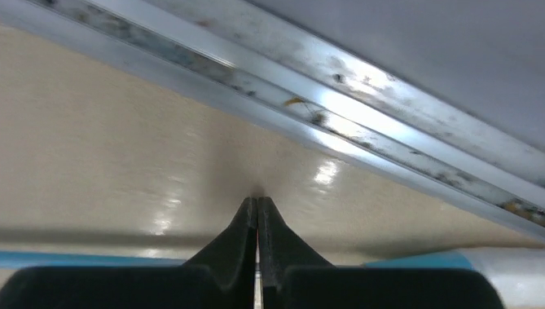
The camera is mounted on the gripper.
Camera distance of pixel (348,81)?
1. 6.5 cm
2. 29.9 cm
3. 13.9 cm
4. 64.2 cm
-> 3
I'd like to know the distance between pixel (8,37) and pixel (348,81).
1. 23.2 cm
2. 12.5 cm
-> 2
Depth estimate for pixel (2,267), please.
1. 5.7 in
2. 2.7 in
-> 1
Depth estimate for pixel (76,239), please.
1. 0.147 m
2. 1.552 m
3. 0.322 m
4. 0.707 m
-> 1
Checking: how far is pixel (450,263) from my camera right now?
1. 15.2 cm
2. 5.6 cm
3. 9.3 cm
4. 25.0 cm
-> 1
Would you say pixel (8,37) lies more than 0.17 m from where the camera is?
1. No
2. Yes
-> 1
